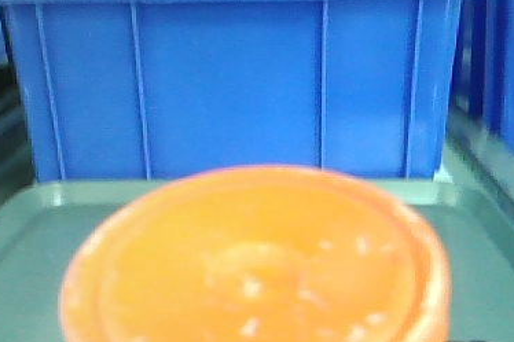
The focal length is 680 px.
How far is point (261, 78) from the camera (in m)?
0.502
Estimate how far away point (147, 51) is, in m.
0.490
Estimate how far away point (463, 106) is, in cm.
71.5
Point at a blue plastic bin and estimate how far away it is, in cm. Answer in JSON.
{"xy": [171, 74], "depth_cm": 49.9}
